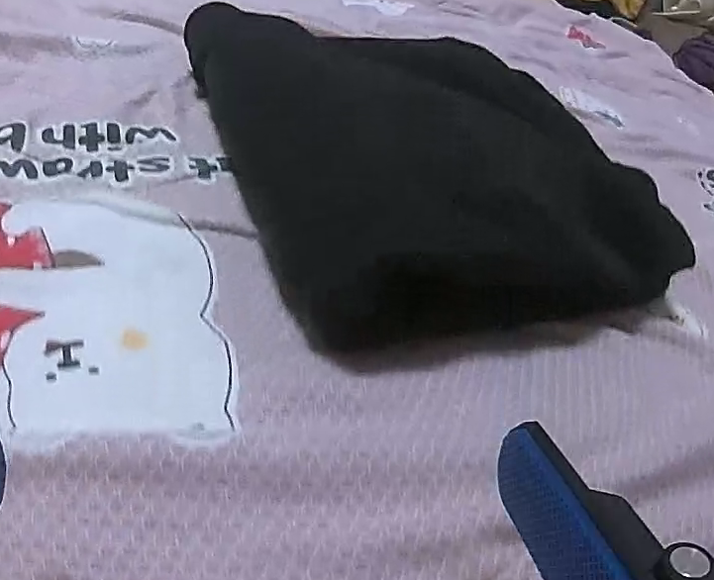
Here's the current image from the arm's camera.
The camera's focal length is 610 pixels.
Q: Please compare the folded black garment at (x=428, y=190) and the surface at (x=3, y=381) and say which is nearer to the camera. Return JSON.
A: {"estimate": "surface at (x=3, y=381)"}
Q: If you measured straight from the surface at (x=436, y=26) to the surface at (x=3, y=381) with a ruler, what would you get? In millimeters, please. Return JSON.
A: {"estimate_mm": 540}
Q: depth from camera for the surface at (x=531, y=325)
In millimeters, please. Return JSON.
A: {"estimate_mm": 254}
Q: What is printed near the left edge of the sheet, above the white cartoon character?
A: There are words in dark letters, which appear upside down.
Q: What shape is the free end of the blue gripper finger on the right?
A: Rounded
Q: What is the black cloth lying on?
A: It is lying on a pink printed sheet.
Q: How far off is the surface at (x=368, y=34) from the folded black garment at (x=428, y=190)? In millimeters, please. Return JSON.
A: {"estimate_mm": 341}
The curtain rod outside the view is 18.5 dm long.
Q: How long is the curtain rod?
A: The curtain rod is 18.5 dm long.
